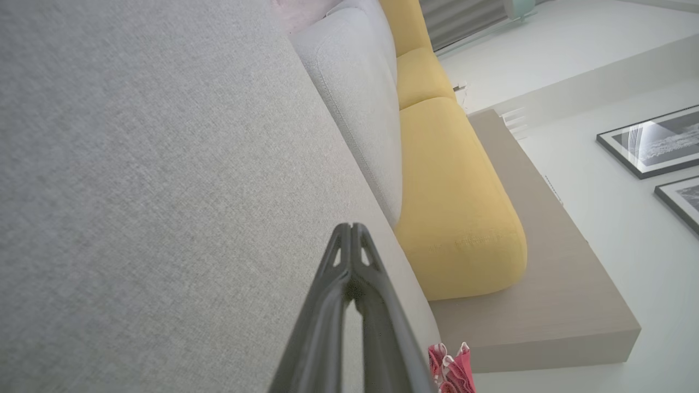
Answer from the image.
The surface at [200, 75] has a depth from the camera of 0.194 m.
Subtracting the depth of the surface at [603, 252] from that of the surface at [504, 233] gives -0.327 m.
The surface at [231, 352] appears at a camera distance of 0.167 m.
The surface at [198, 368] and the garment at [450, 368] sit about 0.487 m from each other.
